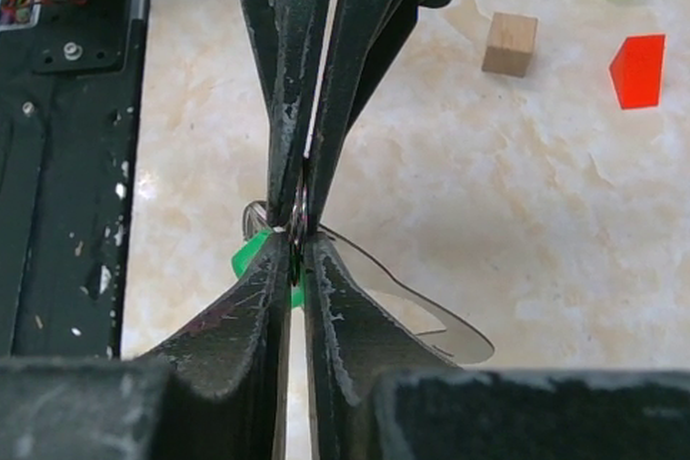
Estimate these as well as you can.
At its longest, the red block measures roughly 4.8 cm.
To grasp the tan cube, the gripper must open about 3.0 cm.
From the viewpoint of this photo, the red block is 40.4 cm away.
